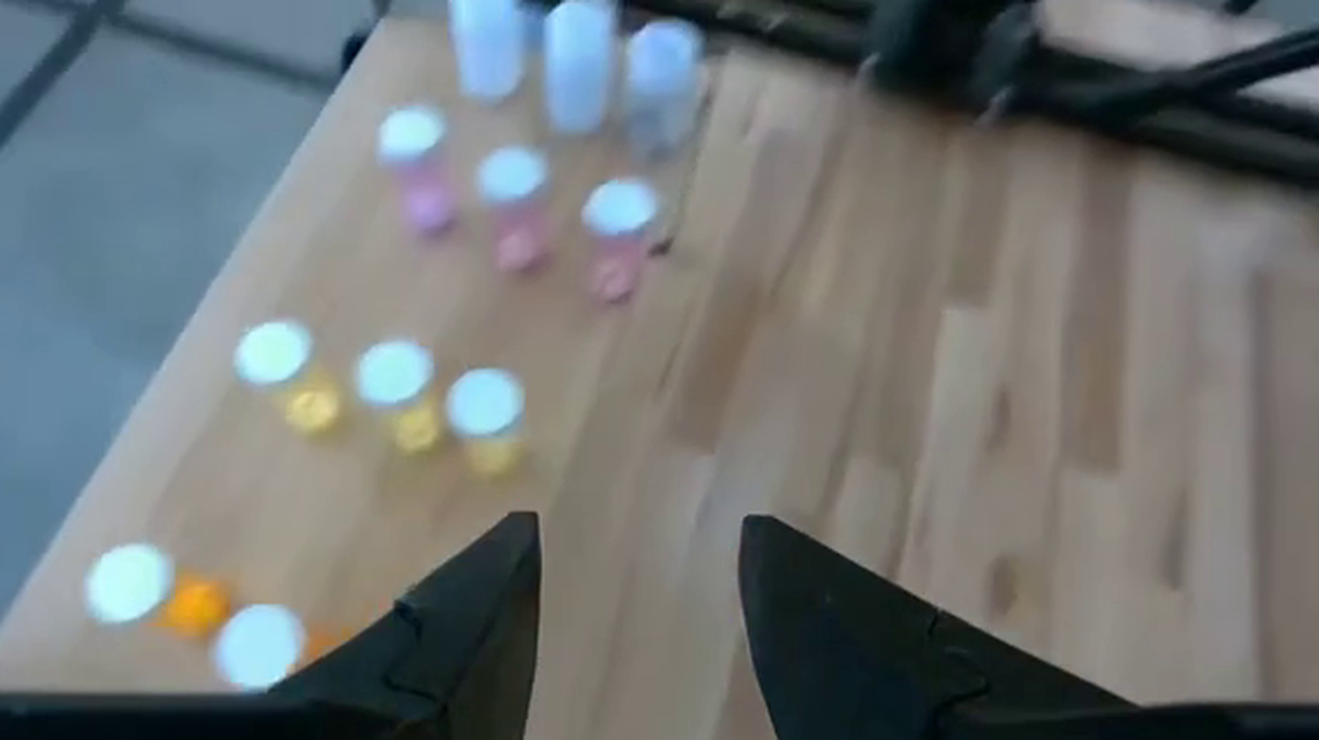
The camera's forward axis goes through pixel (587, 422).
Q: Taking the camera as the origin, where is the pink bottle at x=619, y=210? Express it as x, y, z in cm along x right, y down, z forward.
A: 1.4, -8.9, 31.5
